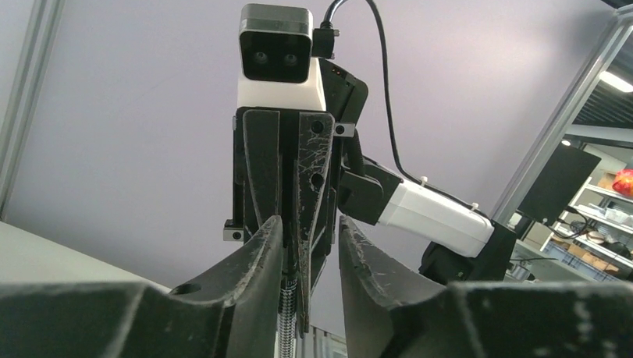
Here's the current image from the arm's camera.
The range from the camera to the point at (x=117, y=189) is 733 mm.
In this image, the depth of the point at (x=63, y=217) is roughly 739 mm.
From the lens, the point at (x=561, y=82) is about 728 mm away.
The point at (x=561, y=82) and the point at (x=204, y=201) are 825 mm apart.
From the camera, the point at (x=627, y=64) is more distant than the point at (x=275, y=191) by 3160 mm.
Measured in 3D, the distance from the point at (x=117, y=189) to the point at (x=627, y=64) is 4547 mm.
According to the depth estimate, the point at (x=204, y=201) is 751 mm from the camera.
